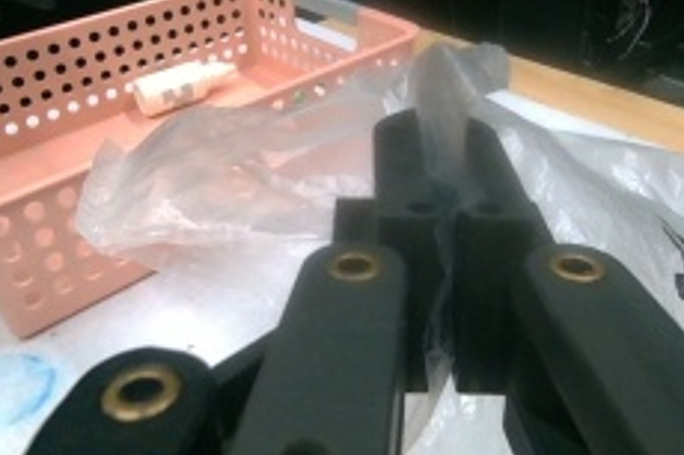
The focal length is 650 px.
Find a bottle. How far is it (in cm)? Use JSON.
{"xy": [173, 87], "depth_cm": 50.1}
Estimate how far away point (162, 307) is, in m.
0.330
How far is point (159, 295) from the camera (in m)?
0.337
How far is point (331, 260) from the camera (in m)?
0.074
